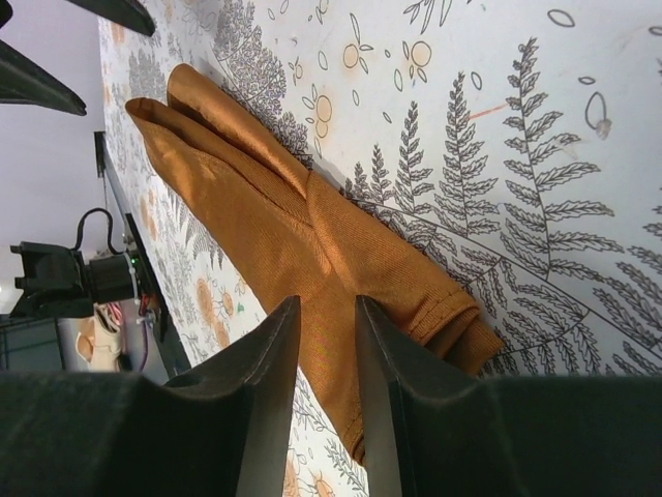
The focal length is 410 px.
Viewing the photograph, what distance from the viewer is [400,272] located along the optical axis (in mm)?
129

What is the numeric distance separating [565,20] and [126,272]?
0.55 meters

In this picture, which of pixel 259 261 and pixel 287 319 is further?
pixel 259 261

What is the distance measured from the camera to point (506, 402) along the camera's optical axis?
0.03 m

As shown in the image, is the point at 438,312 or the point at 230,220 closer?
the point at 438,312

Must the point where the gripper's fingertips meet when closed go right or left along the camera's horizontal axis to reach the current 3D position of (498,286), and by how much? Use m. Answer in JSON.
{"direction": "right", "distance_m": 0.047}

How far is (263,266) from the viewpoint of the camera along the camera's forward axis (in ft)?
0.63

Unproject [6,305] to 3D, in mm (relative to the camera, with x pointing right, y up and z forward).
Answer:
(-355, -58, 439)

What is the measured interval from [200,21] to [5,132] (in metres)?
0.57

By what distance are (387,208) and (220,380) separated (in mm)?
87

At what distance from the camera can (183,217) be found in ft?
1.15

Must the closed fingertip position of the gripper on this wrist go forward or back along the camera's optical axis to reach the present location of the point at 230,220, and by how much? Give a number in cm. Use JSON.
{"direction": "forward", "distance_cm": 6.0}

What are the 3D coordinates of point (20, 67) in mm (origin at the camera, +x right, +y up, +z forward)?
(-128, 76, 166)

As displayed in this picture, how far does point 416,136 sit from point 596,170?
2.09 inches

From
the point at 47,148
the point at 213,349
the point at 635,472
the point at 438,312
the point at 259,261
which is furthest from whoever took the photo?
the point at 47,148

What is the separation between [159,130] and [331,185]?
0.13m

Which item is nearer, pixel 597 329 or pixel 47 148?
pixel 597 329

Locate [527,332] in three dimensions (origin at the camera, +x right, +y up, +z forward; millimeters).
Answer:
(51, -21, 106)

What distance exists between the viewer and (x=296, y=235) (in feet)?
0.56

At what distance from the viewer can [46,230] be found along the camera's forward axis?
0.77m

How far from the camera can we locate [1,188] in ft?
2.23

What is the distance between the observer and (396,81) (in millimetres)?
129

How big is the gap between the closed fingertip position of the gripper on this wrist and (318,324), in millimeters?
19

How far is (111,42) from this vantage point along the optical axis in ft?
1.65

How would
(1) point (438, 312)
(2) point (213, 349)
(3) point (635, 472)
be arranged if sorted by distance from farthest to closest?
(2) point (213, 349)
(1) point (438, 312)
(3) point (635, 472)

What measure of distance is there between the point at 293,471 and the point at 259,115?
8.21 inches

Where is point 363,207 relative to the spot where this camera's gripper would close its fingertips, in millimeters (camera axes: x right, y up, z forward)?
(13, 36, 3)
